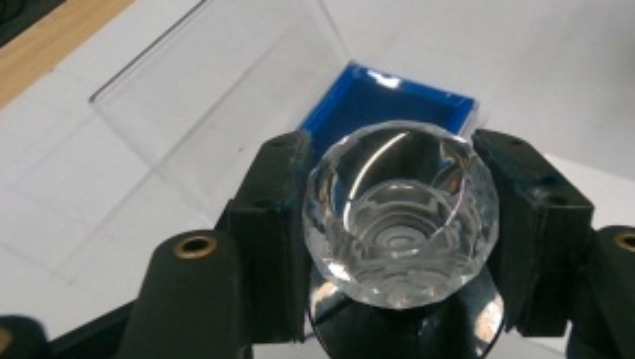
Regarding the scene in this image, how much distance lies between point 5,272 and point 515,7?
36.6 cm

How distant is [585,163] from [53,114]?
13.53 inches

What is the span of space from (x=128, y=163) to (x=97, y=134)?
38 millimetres

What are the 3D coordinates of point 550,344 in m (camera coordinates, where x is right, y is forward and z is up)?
(0.103, 0.196, -0.073)

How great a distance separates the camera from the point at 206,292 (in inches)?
2.72

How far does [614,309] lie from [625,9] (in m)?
0.34

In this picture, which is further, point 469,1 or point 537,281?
point 469,1

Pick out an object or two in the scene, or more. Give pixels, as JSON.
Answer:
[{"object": "stamp", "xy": [401, 211]}]

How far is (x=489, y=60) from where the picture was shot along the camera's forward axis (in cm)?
31.2

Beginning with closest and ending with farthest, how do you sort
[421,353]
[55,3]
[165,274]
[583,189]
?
[165,274], [421,353], [583,189], [55,3]

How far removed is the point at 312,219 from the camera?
0.09 m

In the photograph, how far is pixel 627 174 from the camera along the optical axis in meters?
0.24

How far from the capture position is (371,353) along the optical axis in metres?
0.10

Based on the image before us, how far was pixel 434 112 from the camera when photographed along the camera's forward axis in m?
0.27

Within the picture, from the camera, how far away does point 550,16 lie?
32.9 centimetres

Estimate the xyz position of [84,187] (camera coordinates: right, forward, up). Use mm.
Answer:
(-139, 302, -5)

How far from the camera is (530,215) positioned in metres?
0.08

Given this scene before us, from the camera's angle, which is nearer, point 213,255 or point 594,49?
point 213,255
